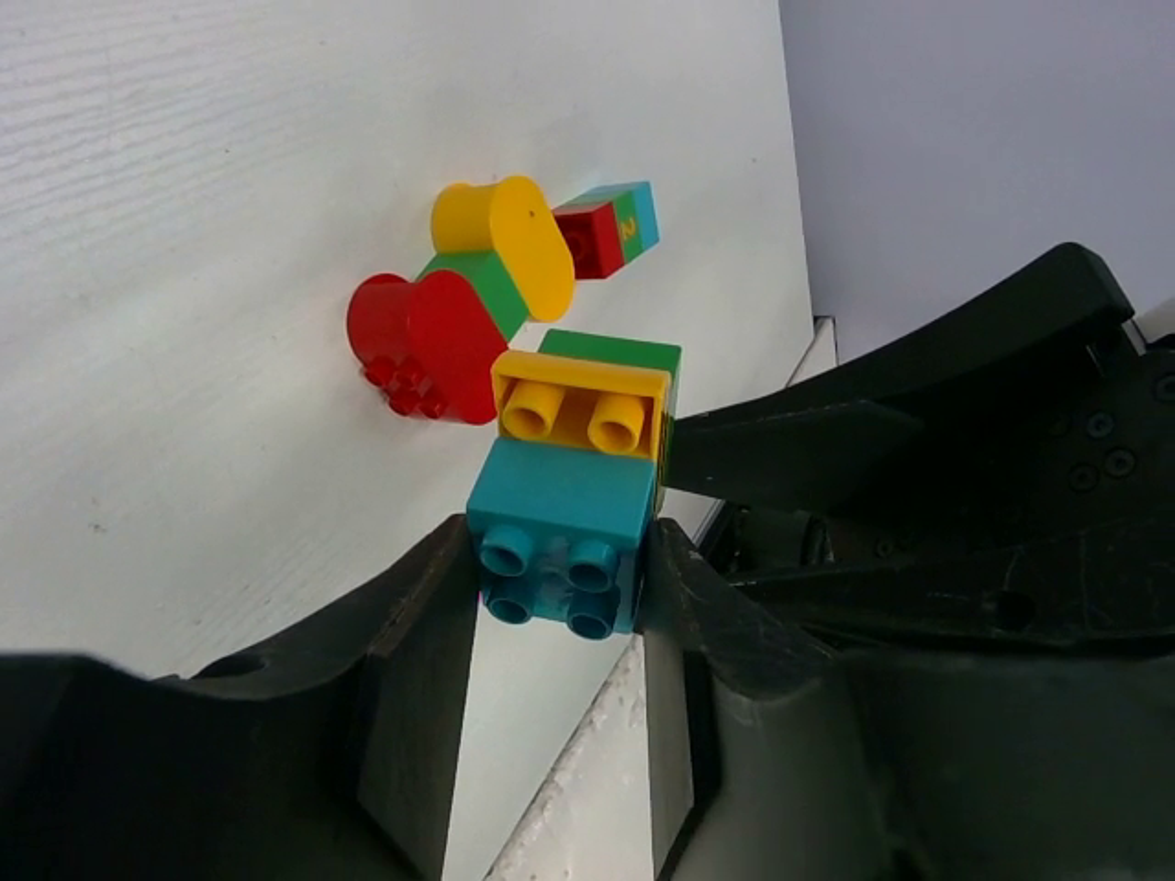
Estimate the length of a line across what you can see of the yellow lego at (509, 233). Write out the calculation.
Physical span ≈ 6.3 cm
Opposite edges: (445, 189), (573, 278)
Span in the image = √((573 - 445)² + (278 - 189)²) = 156 px
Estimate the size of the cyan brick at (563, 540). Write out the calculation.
Physical span ≈ 3.1 cm
Opposite edges: (469, 525), (638, 552)
Span in the image = √((638 - 469)² + (552 - 525)²) = 171 px
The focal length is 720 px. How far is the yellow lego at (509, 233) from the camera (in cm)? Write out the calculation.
Distance from the camera = focal length × physical span / span in the image = 720 × 6.3 / 156 = 29.1 cm
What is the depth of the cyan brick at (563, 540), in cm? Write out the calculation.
Distance from the camera = focal length × physical span / span in the image = 720 × 3.1 / 171 = 13.1 cm
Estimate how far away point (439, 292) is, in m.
0.25
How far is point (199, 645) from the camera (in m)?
0.22
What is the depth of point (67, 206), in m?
0.18
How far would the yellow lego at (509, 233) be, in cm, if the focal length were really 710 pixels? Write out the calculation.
Distance from the camera = focal length × physical span / span in the image = 710 × 6.3 / 156 = 28.7 cm
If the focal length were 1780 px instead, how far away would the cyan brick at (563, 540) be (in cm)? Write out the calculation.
Distance from the camera = focal length × physical span / span in the image = 1780 × 3.1 / 171 = 32.3 cm
